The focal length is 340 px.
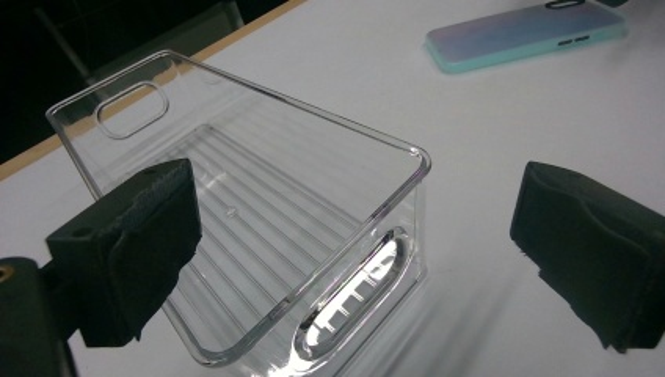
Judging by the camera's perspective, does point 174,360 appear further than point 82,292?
Yes

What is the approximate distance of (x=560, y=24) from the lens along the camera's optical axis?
29.6 centimetres

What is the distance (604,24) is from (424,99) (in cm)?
16.4

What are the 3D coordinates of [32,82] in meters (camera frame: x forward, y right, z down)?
(1.275, -1.133, -0.401)

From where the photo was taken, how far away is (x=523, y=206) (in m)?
0.084

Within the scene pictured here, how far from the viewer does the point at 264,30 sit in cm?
47.6

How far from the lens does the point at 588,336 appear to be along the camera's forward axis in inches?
5.40

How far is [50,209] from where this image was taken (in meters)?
0.284

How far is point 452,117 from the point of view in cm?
25.6

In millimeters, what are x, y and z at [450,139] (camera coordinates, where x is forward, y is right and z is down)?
(238, 83, -35)

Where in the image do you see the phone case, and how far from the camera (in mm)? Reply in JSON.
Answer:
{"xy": [524, 32], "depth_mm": 300}

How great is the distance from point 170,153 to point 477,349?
281mm

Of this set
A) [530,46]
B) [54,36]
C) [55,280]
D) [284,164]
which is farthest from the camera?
[54,36]

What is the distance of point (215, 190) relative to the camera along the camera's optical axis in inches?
9.98

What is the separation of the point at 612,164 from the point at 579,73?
0.339ft

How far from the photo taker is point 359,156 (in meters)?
0.247

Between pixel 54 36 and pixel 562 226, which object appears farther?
pixel 54 36

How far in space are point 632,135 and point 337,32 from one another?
31.6 centimetres
